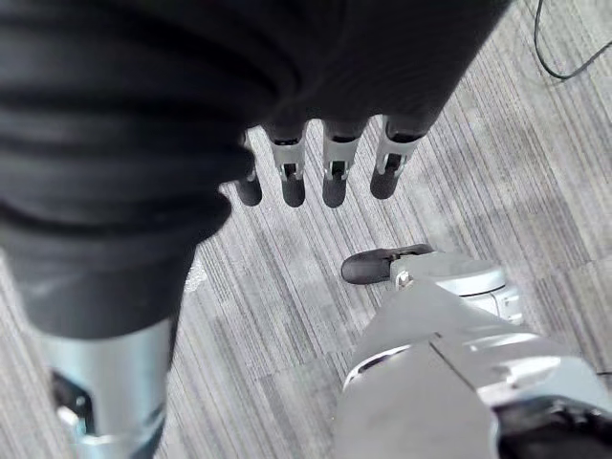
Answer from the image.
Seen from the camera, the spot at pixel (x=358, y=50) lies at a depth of 7 centimeters.
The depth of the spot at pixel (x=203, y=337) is 72 centimeters.
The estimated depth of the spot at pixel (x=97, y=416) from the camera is 7 centimeters.
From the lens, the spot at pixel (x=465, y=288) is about 40 centimeters away.
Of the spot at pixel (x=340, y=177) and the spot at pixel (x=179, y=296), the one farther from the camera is the spot at pixel (x=340, y=177).
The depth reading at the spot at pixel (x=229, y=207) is 7 centimeters.
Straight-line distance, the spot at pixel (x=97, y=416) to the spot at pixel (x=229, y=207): 6 centimeters.
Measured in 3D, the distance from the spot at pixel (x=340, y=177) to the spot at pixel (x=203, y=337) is 65 centimeters.
